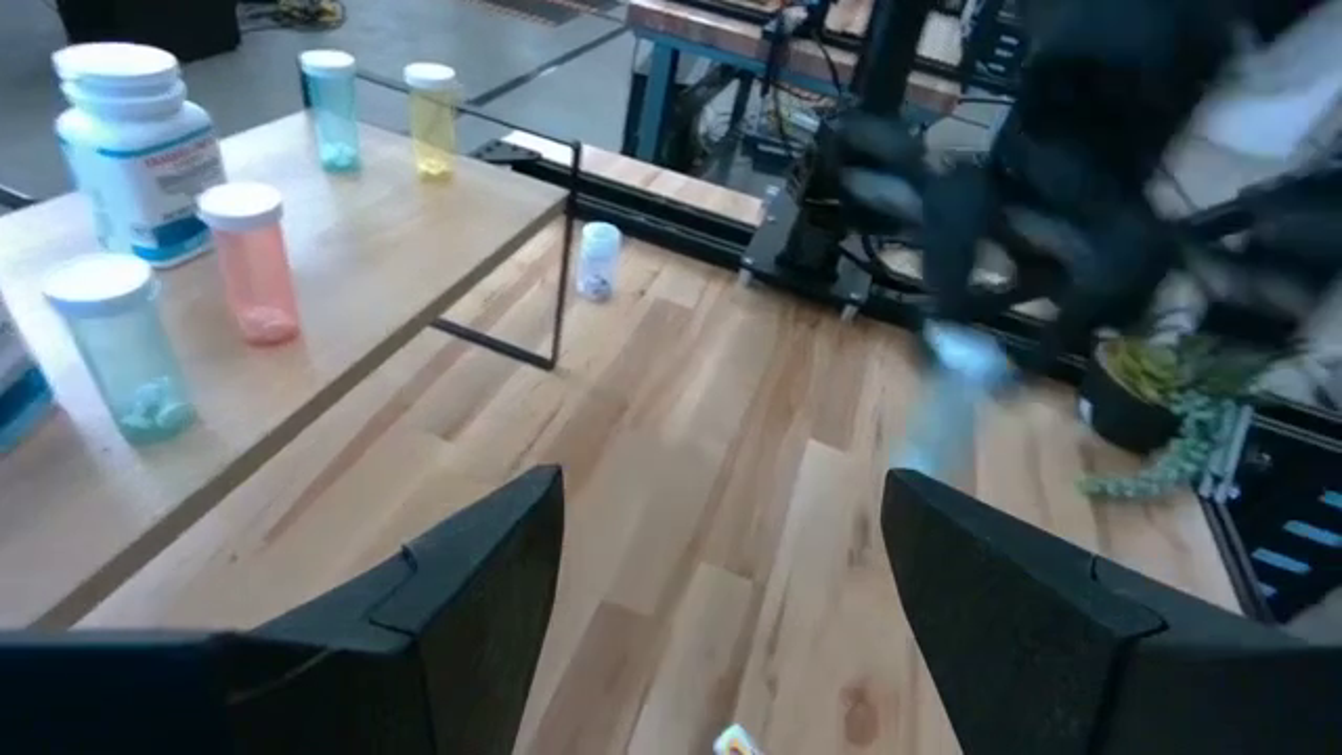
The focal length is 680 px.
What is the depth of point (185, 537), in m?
0.366
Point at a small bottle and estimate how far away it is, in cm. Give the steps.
Position in the image: (240, 208)
Edges: (236, 182), (260, 344)
Span in the image = sqrt((260 - 236)^2 + (344 - 182)^2) = 164 px
Real span ≈ 6.5 cm
Distance = focal length * real span / span in the image = 680 * 6.5 / 164 = 27.0 cm
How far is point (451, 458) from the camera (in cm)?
44.3
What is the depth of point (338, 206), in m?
0.371
